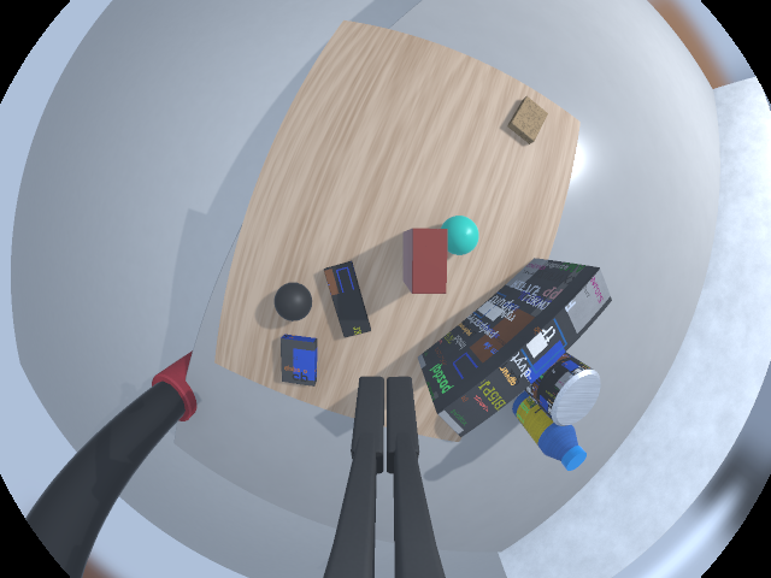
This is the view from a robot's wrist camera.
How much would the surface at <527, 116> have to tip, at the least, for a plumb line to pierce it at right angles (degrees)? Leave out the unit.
0
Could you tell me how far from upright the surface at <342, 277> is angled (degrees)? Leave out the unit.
90
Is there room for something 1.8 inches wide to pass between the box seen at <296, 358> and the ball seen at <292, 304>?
no
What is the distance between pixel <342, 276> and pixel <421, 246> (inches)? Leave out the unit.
4.1
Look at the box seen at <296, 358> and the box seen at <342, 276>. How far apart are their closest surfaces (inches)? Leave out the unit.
1.4
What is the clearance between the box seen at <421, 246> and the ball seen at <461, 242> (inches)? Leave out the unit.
0.3
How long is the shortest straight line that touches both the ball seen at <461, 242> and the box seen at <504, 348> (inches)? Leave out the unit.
2.6
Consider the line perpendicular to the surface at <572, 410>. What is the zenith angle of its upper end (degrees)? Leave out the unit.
0
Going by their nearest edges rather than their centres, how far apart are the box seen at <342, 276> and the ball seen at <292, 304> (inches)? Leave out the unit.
0.8
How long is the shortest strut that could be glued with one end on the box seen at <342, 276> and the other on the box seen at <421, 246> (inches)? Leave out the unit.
2.0
